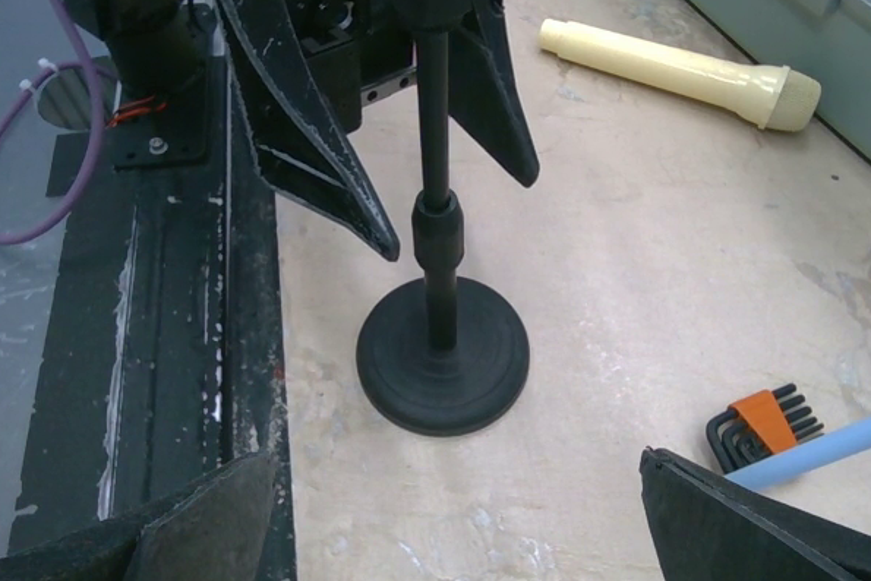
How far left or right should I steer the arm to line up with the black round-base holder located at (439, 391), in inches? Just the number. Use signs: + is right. -0.5
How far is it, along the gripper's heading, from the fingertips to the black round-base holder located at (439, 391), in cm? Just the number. 16.7
